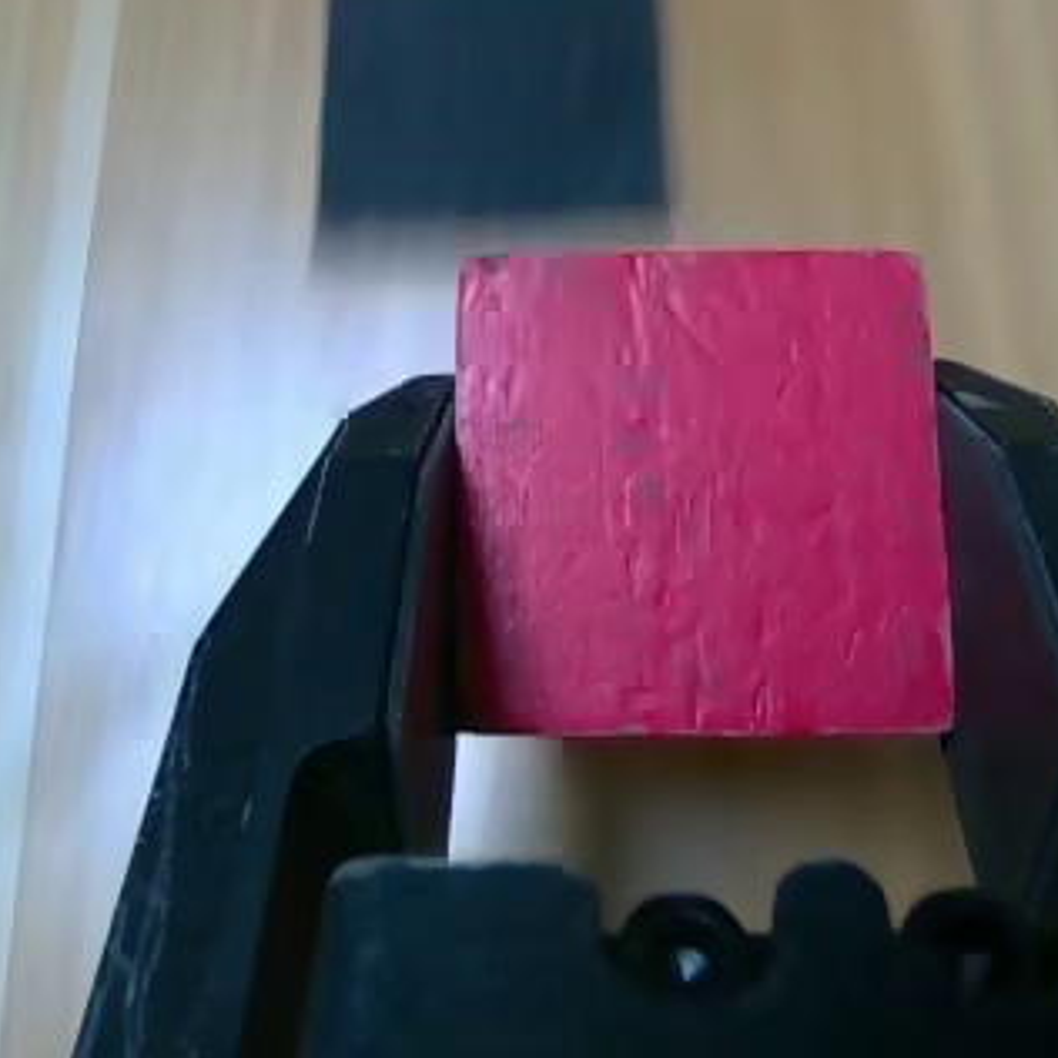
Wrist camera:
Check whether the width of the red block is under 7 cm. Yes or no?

Yes.

